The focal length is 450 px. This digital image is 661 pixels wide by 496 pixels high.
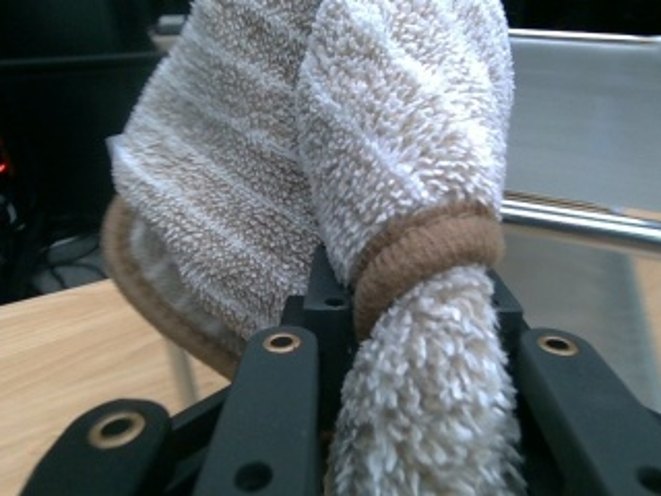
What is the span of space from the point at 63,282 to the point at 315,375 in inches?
65.51

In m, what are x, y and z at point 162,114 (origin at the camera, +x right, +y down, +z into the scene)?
(-0.051, -0.041, 0.139)

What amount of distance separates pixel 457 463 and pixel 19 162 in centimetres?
191.0

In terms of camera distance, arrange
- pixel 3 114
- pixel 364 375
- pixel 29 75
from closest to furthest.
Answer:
1. pixel 364 375
2. pixel 29 75
3. pixel 3 114

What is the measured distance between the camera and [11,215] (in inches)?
59.09

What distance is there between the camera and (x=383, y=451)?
64mm

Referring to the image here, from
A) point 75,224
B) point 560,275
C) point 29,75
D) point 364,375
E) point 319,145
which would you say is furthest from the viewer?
point 75,224

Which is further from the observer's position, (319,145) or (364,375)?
(319,145)

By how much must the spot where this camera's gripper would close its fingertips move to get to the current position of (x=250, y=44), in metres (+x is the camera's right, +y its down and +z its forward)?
(-0.035, -0.060, 0.003)

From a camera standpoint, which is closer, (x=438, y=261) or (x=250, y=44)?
(x=438, y=261)

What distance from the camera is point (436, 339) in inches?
2.75

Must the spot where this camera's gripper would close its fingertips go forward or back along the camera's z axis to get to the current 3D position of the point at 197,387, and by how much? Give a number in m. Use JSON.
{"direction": "forward", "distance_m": 0.206}

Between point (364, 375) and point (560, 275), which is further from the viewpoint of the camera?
point (560, 275)

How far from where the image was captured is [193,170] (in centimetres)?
12.7

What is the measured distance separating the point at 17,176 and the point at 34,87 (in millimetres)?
355

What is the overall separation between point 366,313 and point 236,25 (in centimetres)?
8.3

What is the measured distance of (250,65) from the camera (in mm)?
117

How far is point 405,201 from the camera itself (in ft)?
0.264

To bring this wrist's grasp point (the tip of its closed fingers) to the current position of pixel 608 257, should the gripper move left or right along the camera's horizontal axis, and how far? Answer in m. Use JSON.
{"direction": "right", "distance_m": 0.277}

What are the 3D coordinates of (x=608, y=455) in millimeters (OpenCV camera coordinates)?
(31, 23, 48)

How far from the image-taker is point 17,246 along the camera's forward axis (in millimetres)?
1479

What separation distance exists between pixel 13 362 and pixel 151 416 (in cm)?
36.6

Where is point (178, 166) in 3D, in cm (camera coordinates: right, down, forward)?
(-4.3, -2.3, 12.9)

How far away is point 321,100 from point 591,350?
0.228ft

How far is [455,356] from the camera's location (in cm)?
6.8

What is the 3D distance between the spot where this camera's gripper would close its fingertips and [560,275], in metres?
0.383

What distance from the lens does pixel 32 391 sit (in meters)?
0.325
